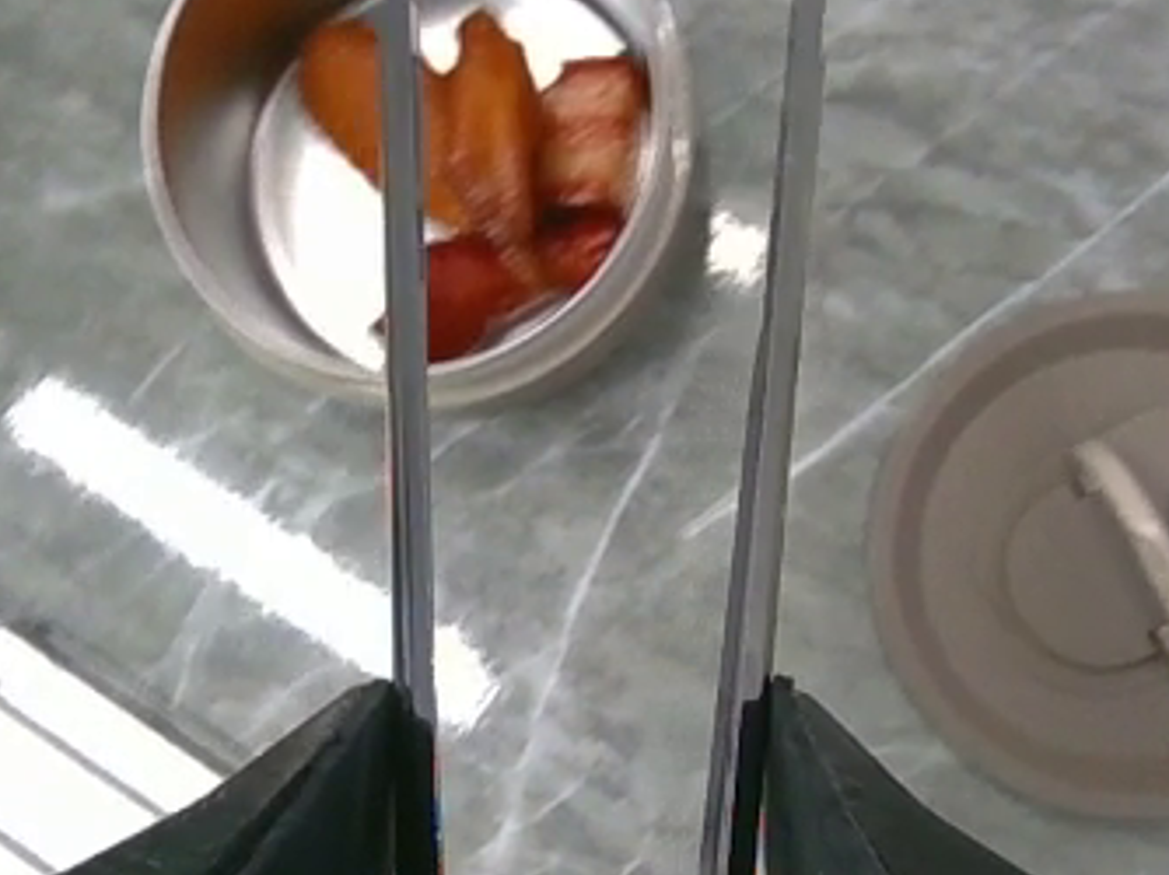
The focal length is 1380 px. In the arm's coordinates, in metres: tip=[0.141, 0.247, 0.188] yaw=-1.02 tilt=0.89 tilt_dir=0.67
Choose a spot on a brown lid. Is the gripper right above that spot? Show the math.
Brown lid: pixel (1146, 523)
Where the gripper would land: (720, 636)
Error right in the image: about 0.087 m
Error up in the image: about 0.025 m
Image right, in the arm's axes = (cos(yaw), sin(yaw)) = (cos(-1.02), sin(-1.02)) = (0.523, -0.852)
Image up, in the arm's axes = (-sin(yaw), cos(yaw)) = (0.852, 0.523)
Move = error right * image right + error up * image up = 0.087 * (0.523, -0.852) + 0.025 * (0.852, 0.523) = (0.067, -0.061) m
Goal = tip + move = (0.141, 0.247) + (0.067, -0.061) = (0.208, 0.186) m
Length of the move = sqrt(0.067^2 + (-0.061)^2) = 0.091 m
Lined up (within 0.02 m)? 0.091 >= 0.02, so no
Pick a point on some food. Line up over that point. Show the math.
Food: pixel (533, 173)
Where the gripper would land: (720, 636)
Error right in the image: about -0.037 m
Error up in the image: about 0.102 m
Image right, in the arm's axes = (cos(yaw), sin(yaw)) = (cos(-1.02), sin(-1.02)) = (0.523, -0.852)
Image up, in the arm's axes = (-sin(yaw), cos(yaw)) = (0.852, 0.523)
Move = error right * image right + error up * image up = -0.037 * (0.523, -0.852) + 0.102 * (0.852, 0.523) = (0.068, 0.085) m
Goal = tip + move = (0.141, 0.247) + (0.068, 0.085) = (0.209, 0.332) m
Length of the move = sqrt(0.068^2 + 0.085^2) = 0.109 m
Lined up before moving (within 0.02 m)? 0.109 >= 0.02, so no
